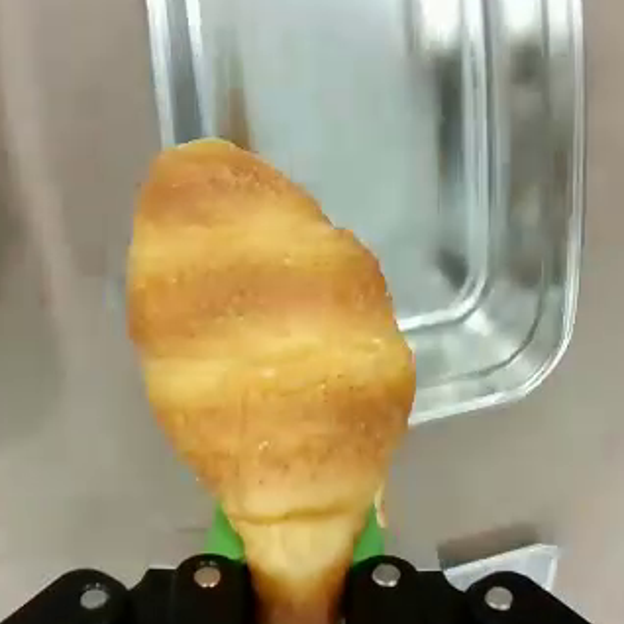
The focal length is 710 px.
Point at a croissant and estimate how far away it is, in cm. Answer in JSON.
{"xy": [279, 373], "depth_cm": 10.8}
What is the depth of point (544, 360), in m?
0.24
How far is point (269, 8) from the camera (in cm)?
23.2
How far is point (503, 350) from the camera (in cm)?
25.2
